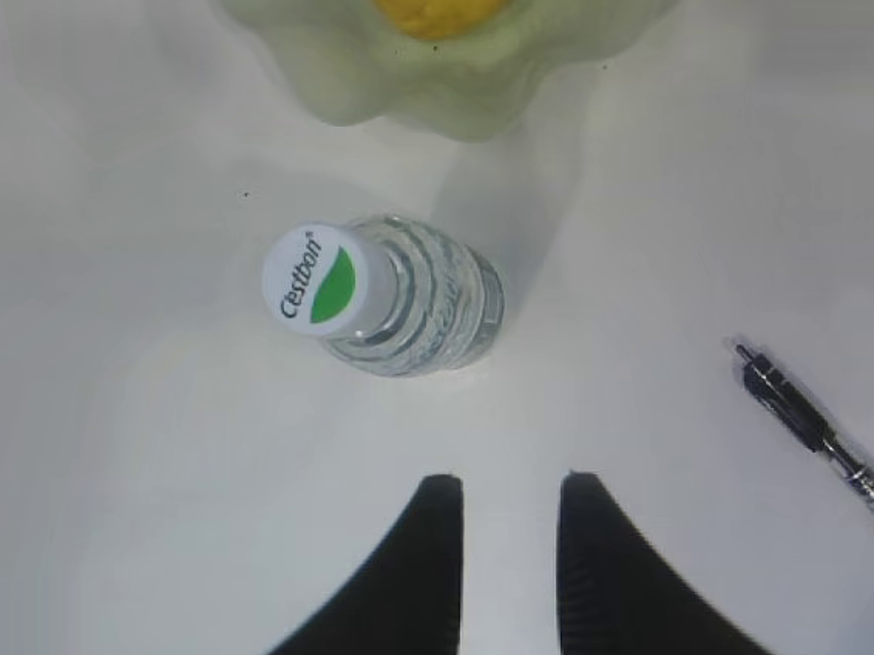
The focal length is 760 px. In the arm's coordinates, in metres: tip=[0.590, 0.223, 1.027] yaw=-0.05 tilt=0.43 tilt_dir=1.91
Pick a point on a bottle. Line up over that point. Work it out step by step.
Bottle: pixel (394, 302)
Going straight down, the gripper lands at: (591, 411)
Offset right in the image ≈ -0.049 m
Offset up in the image ≈ 0.043 m
Image right, in the arm's axes = (cos(yaw), sin(yaw)) = (cos(-0.05), sin(-0.05)) = (0.999, -0.050)
Image up, in the arm's axes = (-sin(yaw), cos(yaw)) = (0.050, 0.999)
Move = offset right * image right + offset up * image up = -0.049 * (0.999, -0.050) + 0.043 * (0.050, 0.999) = (-0.047, 0.045) m
New position = tip + move = (0.590, 0.223) + (-0.047, 0.045) = (0.543, 0.268) m
Length of the move = sqrt((-0.047)^2 + 0.045^2) = 0.065 m
Lined up before moving (within 0.02 m)? 0.065 >= 0.02, so no
